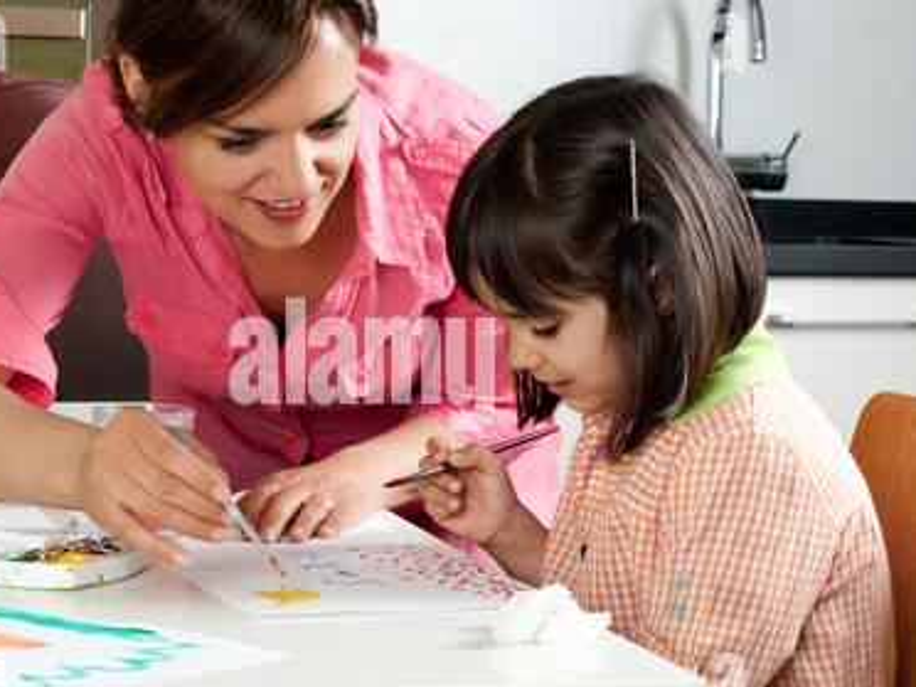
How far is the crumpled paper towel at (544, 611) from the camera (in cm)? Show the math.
Edges: (494, 617), (610, 616)
Physical span: about 6.5 cm
Span in the image = sqrt((610 - 494)^2 + (617 - 616)^2) = 116 px
Focal length: about 2570 px
Depth = focal length * physical span / span in the image = 2570 * 6.5 / 116 = 144.0 cm
